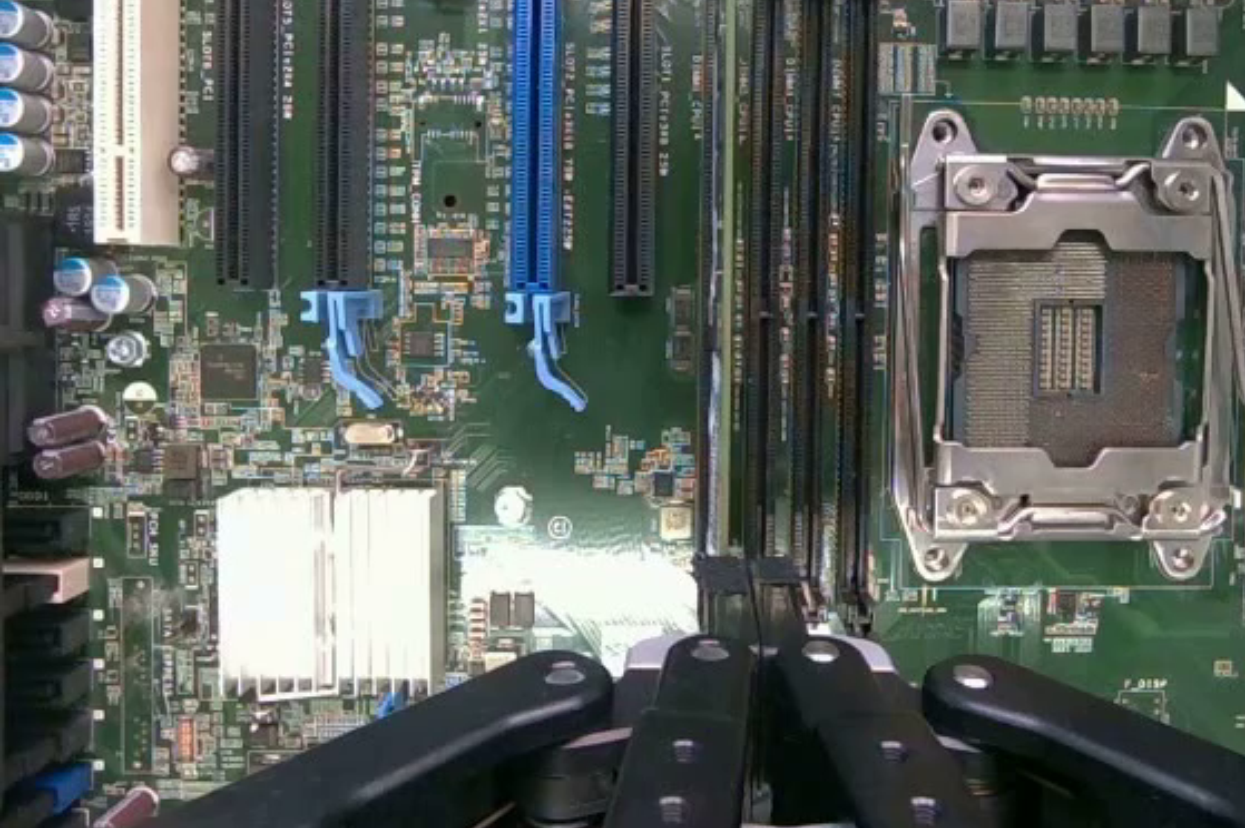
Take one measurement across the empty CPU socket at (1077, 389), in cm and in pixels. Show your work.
True span ≈ 8.3 cm
Edges: (1077, 156), (1077, 537)
Apparent span = 537 - 156 = 381 px
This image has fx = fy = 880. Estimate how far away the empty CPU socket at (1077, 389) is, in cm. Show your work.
Depth = focal length * true span / apparent span = 880 * 8.3 / 381 = 19.2 cm
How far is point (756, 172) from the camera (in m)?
0.189
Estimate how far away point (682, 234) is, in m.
0.191
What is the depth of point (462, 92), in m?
0.188
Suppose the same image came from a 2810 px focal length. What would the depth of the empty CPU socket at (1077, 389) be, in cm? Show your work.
Depth = focal length * true span / apparent span = 2810 * 8.3 / 381 = 61.2 cm
